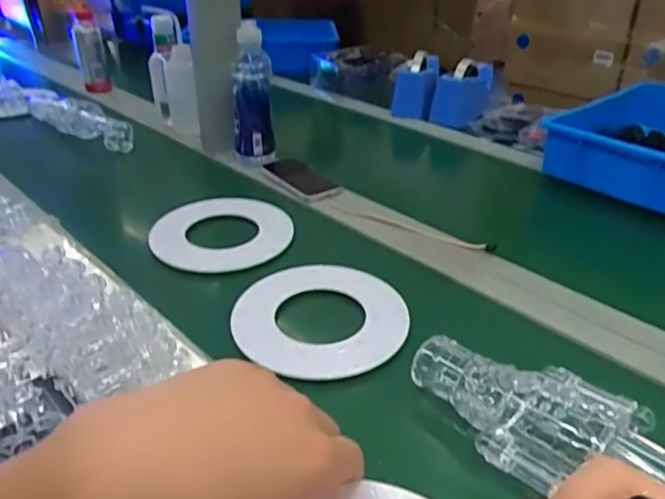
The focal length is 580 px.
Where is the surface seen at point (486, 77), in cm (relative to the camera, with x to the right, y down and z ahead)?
(32.2, -36.0, 121.5)

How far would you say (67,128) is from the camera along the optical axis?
1.161 m

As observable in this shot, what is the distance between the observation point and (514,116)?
1150 millimetres

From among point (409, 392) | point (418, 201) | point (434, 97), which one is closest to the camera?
point (409, 392)

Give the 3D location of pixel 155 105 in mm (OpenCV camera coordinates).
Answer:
(-375, -305, 1228)

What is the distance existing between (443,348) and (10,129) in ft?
3.731

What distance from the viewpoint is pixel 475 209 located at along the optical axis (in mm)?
1279

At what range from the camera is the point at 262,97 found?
3.193 feet

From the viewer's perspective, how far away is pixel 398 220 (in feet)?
2.809

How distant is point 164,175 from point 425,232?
554 mm

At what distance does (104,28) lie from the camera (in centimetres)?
213.6

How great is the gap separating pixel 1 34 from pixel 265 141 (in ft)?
4.073

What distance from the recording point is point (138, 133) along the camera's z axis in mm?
1133

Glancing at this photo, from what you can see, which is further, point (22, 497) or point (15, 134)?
point (15, 134)

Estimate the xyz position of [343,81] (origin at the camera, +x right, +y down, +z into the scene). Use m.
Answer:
(0.025, -0.403, 1.388)

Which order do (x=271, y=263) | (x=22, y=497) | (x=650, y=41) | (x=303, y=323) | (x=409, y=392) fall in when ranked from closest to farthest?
1. (x=22, y=497)
2. (x=409, y=392)
3. (x=303, y=323)
4. (x=271, y=263)
5. (x=650, y=41)

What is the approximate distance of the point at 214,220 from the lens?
2.797 feet

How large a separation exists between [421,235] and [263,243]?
0.221 m

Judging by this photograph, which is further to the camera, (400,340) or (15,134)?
(15,134)

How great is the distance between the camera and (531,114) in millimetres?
1174

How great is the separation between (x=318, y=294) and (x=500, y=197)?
0.635 meters

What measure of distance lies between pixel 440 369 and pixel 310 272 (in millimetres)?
242
